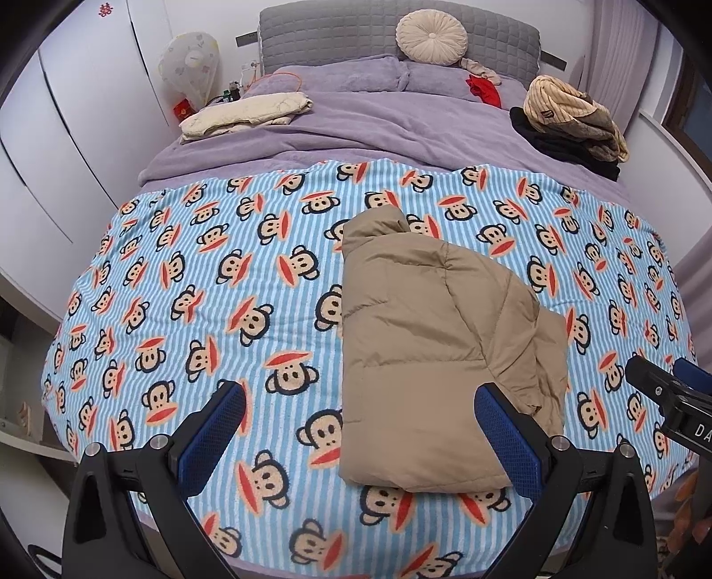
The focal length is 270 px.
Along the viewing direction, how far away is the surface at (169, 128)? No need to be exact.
1301 mm
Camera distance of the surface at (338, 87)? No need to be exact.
953 mm
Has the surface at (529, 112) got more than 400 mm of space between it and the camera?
Yes
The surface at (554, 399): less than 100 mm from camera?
No
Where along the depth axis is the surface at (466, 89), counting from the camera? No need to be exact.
916 mm
